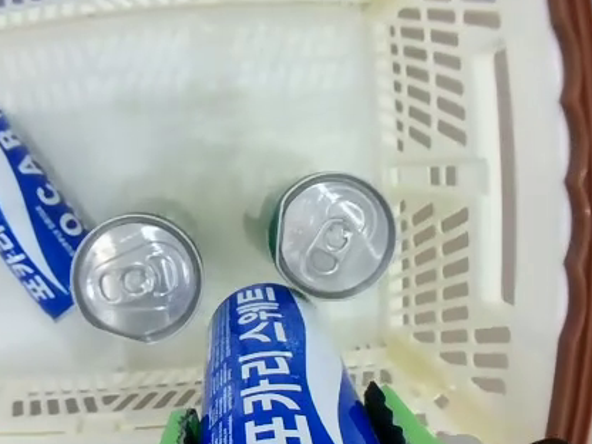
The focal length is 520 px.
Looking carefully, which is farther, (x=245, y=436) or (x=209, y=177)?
(x=209, y=177)

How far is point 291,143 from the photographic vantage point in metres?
0.33

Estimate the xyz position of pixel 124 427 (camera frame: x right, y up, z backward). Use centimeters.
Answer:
(-8.7, -10.4, -23.8)

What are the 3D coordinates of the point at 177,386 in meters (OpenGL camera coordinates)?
(-0.072, -0.100, -0.298)

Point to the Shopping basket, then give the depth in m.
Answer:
(480, 191), 0.219 m

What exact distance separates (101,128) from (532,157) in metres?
0.25

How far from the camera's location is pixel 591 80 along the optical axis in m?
0.14

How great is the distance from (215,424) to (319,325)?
0.206 feet

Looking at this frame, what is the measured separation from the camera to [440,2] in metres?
0.23

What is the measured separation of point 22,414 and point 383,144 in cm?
27.6

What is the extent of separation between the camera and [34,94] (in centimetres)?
29.8

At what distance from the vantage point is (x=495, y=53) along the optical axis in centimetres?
19.3

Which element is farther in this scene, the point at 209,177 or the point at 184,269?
the point at 209,177

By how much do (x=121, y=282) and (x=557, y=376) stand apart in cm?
16.5

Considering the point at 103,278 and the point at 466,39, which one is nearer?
the point at 103,278

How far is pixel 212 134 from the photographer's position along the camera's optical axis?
32.1 centimetres

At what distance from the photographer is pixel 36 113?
0.982 ft

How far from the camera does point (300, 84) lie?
32.8cm
